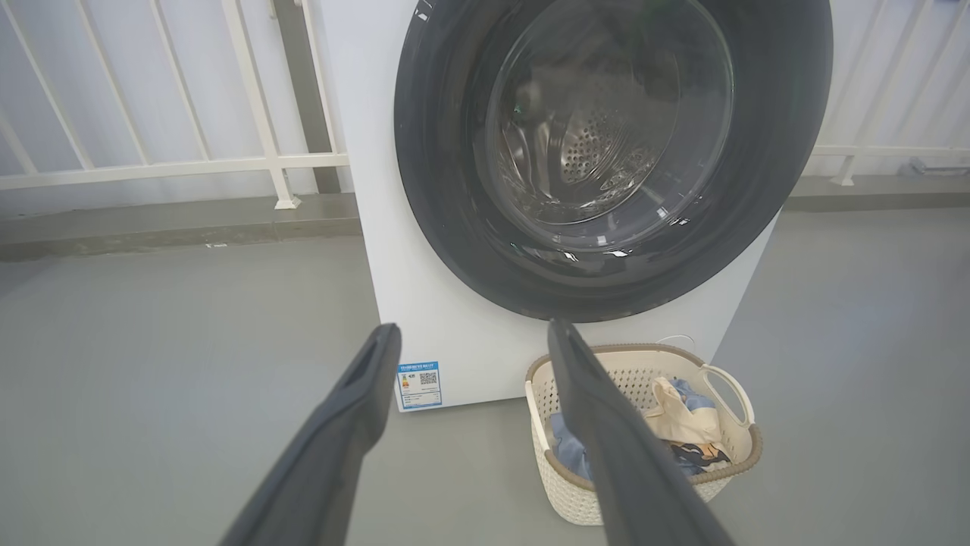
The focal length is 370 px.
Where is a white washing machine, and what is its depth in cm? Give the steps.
Pixel: (580, 133)
Endpoints: (358, 205), (781, 205)
Span in the image = 781 − 358 = 423 px
Actual span ≈ 51.0 cm
Distance = focal length × actual span ÷ span in the image = 370 × 51.0 ÷ 423 = 44.6 cm
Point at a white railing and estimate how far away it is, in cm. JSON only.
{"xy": [274, 161], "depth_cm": 111.7}
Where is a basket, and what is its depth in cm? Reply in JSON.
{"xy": [634, 362], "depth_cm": 60.8}
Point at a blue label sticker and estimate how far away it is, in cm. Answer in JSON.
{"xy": [419, 385], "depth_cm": 58.5}
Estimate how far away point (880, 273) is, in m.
1.04
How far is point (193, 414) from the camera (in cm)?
62.7
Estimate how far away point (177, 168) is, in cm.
109.6
